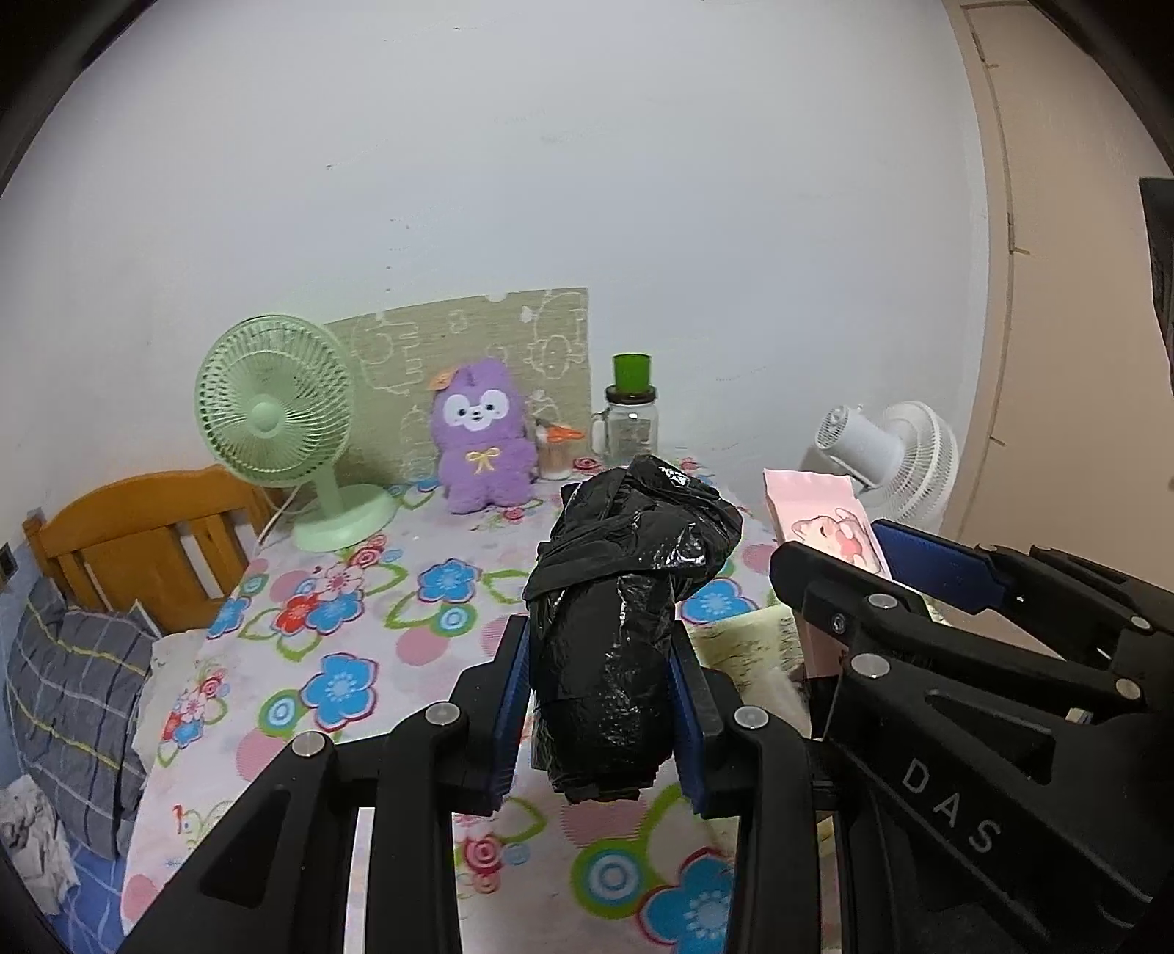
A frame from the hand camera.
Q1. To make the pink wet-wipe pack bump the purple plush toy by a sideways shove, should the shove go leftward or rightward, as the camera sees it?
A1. Leftward.

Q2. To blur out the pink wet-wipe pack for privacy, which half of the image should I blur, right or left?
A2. Right.

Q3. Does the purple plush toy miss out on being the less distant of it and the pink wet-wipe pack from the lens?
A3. Yes.

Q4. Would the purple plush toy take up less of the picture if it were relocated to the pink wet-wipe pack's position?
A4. No.

